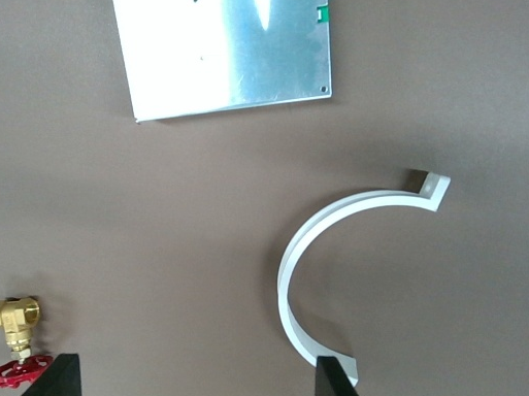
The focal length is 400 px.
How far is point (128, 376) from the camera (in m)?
0.385
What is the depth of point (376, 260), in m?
0.325
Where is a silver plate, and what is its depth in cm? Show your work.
Location: (226, 41)
Endpoints: (122, 48), (329, 35)
Apparent size = sqrt((329 - 122)^2 + (48 - 35)^2) = 207 px
True size: about 12.9 cm
Distance = focal length * true size / apparent size = 400 * 12.9 / 207 = 24.9 cm
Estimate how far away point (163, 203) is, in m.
0.325
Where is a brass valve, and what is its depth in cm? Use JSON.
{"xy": [14, 334], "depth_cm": 35.2}
